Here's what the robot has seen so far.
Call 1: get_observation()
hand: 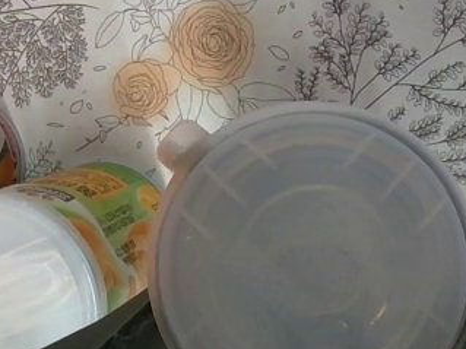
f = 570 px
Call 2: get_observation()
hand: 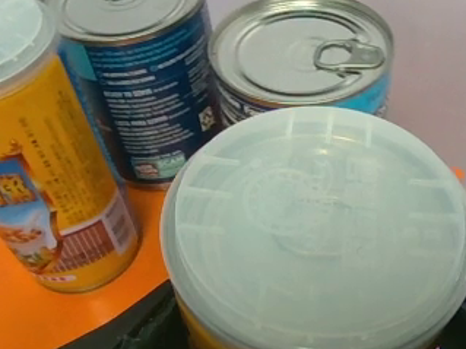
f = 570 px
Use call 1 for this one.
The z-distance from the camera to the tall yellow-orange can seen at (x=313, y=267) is 10.6 cm.
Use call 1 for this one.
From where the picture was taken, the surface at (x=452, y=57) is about 23.5 cm away.
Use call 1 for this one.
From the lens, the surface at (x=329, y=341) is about 10.6 cm away.
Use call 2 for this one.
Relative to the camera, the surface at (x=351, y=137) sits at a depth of 12.3 cm.
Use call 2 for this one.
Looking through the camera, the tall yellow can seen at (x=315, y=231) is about 10.8 cm away.
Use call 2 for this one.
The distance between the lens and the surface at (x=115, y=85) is 29.3 cm.
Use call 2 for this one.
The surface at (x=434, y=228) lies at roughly 10.6 cm from the camera.
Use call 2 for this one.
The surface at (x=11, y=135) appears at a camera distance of 23.3 cm.
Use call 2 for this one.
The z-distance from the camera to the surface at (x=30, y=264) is 29.7 cm.
